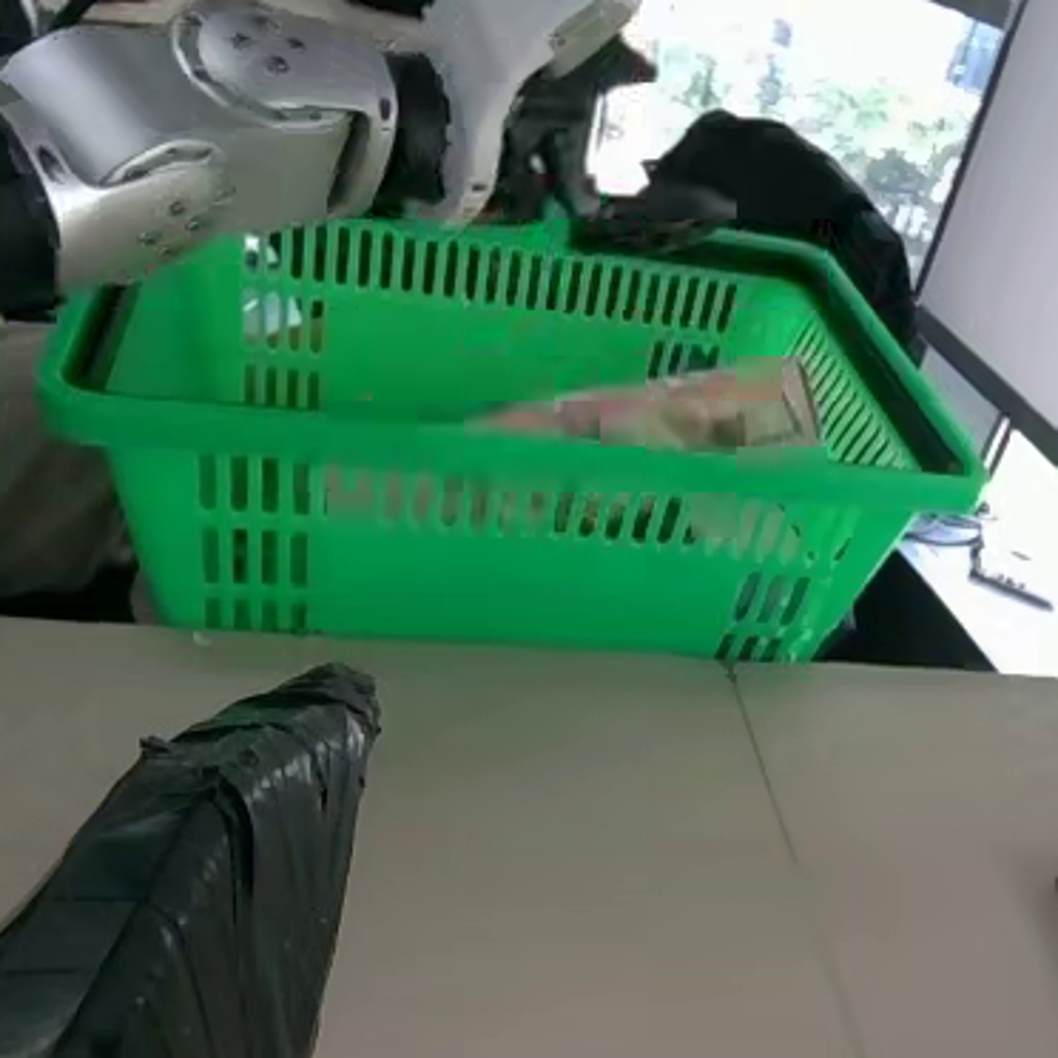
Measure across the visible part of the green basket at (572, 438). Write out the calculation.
Actual span ≈ 39.6 cm
Edge pixels: (50, 413), (976, 458)
Span in pixels = √((976 − 50)² + (458 − 413)²) = 927 px
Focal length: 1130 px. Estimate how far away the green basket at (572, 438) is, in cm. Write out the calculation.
Depth = focal length × actual span ÷ span in pixels = 1130 × 39.6 ÷ 927 = 48.3 cm
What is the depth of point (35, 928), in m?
0.061
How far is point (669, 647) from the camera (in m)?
0.550
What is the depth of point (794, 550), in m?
0.522
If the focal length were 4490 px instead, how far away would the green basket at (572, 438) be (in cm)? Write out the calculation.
Depth = focal length × actual span ÷ span in pixels = 4490 × 39.6 ÷ 927 = 191.8 cm
